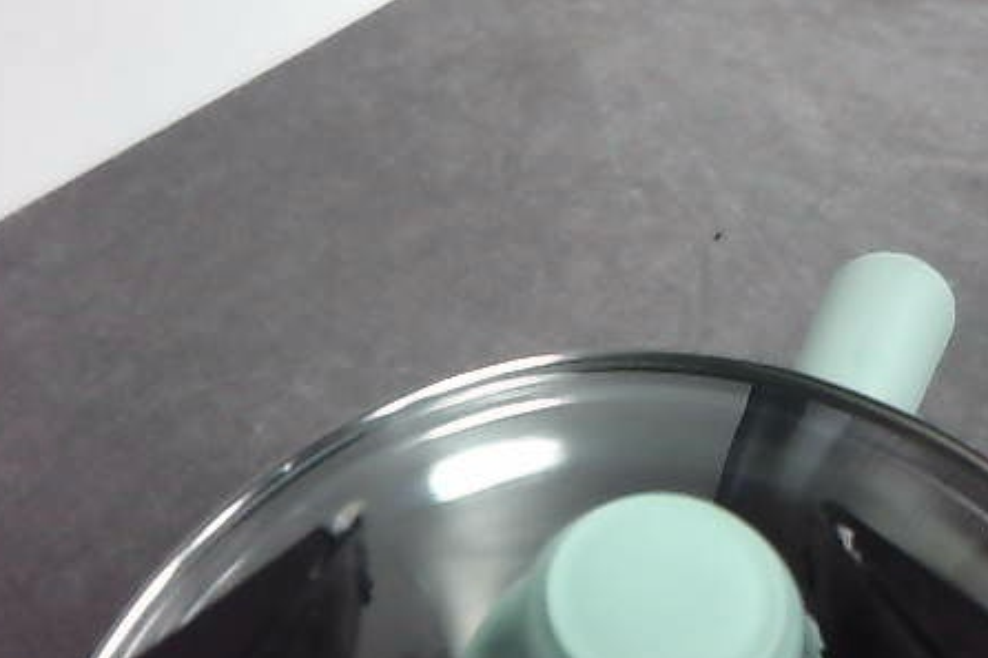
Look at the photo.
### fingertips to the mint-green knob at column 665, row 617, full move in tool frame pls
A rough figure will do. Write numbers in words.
right eight millimetres, down two millimetres and back twelve millimetres

